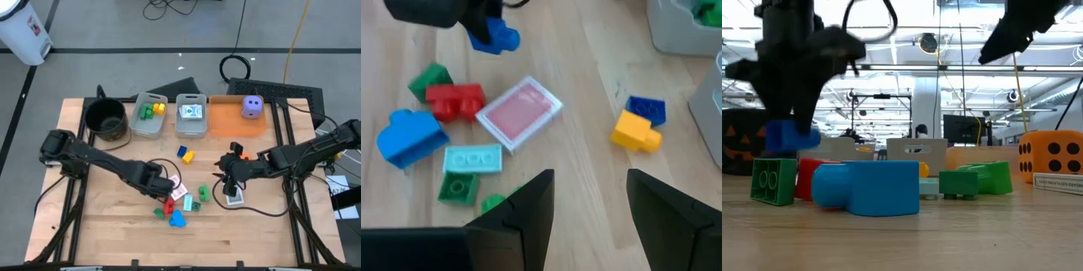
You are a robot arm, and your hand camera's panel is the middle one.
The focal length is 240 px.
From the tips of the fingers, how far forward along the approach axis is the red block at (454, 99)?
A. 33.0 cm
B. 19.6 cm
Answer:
B. 19.6 cm
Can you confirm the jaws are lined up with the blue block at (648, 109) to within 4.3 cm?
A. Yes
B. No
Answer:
B. No
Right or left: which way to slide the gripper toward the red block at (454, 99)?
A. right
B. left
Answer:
B. left
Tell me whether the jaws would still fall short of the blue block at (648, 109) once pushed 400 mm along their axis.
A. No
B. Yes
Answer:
A. No
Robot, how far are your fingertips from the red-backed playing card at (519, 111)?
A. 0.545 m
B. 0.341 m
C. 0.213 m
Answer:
C. 0.213 m
